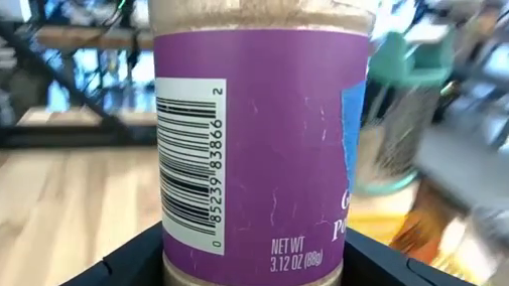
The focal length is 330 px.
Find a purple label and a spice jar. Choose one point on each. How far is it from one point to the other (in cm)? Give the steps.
Purple label: at (202, 242), depth ≈ 6.9 cm
Spice jar: at (252, 172), depth ≈ 6.2 cm
Offset in the image plane ≈ 1.7 cm
Depth offset = 6.9 − 6.2 = 0.7 cm
Total distance = √(offset in the image plane² + depth offset²) = √(1.7² + 0.7²) = 1.8 cm
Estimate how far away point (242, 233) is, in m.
0.065
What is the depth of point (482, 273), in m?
0.402
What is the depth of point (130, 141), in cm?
59.1
